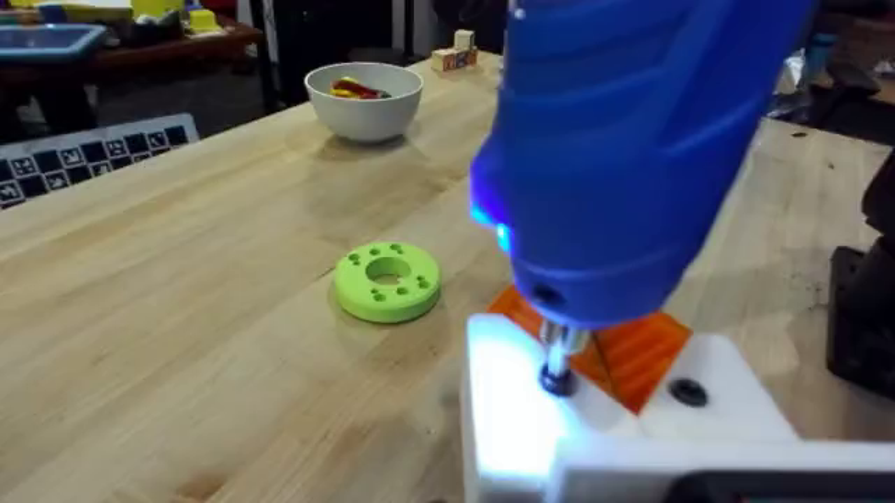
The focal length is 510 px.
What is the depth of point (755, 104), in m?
0.094
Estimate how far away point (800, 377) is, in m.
0.384
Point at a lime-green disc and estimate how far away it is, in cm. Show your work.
Position in the image: (386, 273)
Opposite edges: (334, 282), (439, 282)
Apparent size = 439 - 334 = 105 px
True size ~ 8.5 cm
Distance from the camera = focal length * true size / apparent size = 510 * 8.5 / 105 = 41.3 cm
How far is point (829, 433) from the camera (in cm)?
34.3
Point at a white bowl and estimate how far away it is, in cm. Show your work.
Position in the image: (361, 119)
Opposite edges: (312, 102), (418, 102)
Apparent size = 418 - 312 = 106 px
True size ~ 13.0 cm
Distance from the camera = focal length * true size / apparent size = 510 * 13.0 / 106 = 62.5 cm
